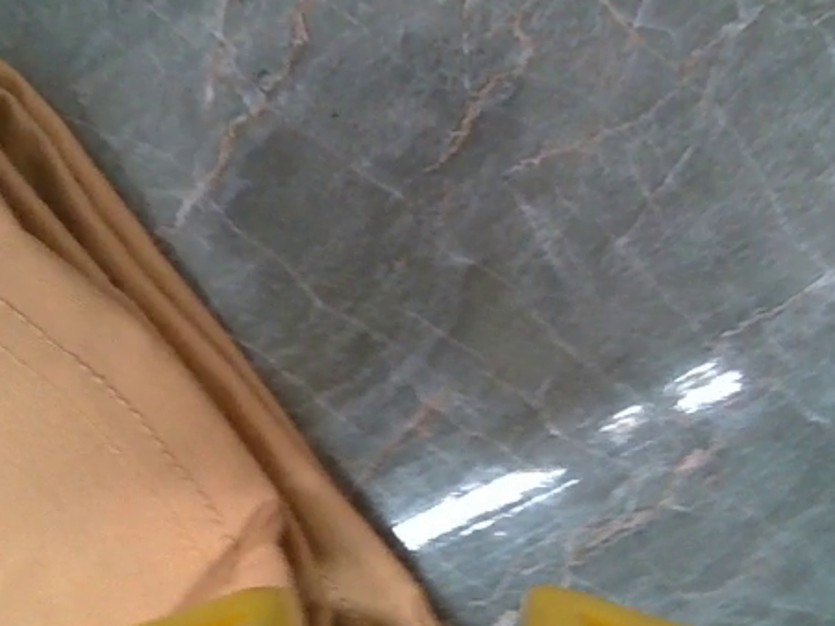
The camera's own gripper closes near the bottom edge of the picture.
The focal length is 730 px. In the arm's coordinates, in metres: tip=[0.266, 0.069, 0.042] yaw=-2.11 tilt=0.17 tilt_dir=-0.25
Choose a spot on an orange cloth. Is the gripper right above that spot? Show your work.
Orange cloth: pixel (50, 460)
Where the gripper would land: (416, 507)
Gap right in the image ≈ -0.057 m
Gap up in the image ≈ 0.011 m
Image right, in the arm's axes = (cos(yaw), sin(yaw)) = (cos(-2.11), sin(-2.11)) = (-0.513, -0.858)
Image up, in the arm's axes = (-sin(yaw), cos(yaw)) = (0.858, -0.513)
Move = gap right * image right + gap up * image up = -0.057 * (-0.513, -0.858) + 0.011 * (0.858, -0.513) = (0.039, 0.043) m
New position = tip + move = (0.266, 0.069) + (0.039, 0.043) = (0.305, 0.112) m
Distance to move = sqrt(0.039^2 + 0.043^2) = 0.058 m
Lined up (within 0.02 m)? 0.058 >= 0.02, so no
